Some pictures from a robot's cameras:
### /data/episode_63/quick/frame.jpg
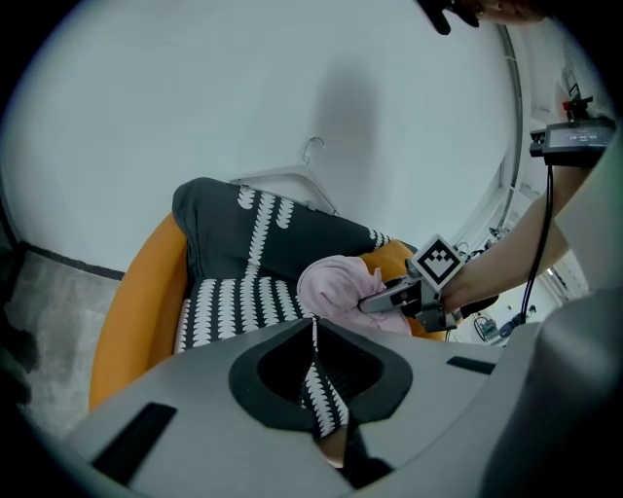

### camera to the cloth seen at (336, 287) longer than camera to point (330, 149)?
no

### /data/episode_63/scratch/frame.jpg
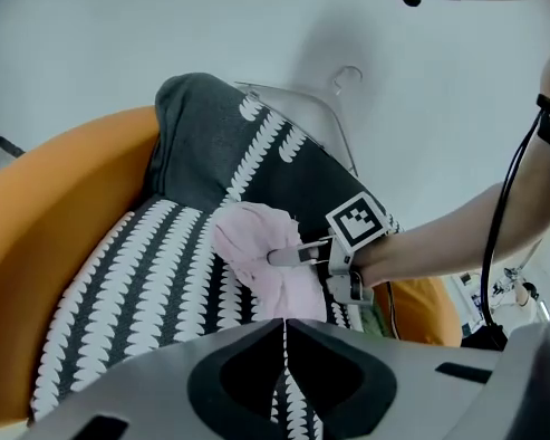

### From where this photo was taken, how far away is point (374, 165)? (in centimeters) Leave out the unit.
49.6

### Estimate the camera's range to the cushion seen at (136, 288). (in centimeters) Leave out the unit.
22.1

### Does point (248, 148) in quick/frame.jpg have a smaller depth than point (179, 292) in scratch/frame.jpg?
no

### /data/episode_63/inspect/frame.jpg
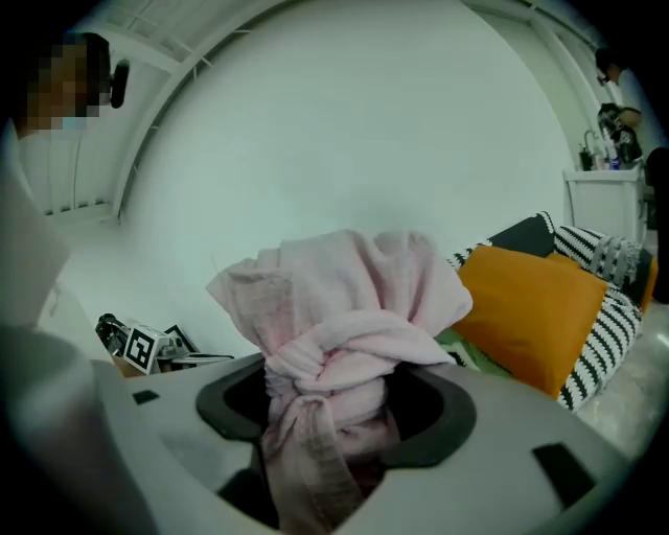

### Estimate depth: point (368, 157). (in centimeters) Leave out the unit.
56.4

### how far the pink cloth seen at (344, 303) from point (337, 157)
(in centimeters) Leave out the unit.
69.4

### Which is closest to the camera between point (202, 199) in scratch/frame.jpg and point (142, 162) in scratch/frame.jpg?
point (142, 162) in scratch/frame.jpg

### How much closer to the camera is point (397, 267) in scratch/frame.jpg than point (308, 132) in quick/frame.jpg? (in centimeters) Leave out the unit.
15.8

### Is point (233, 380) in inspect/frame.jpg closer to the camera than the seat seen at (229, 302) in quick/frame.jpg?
yes

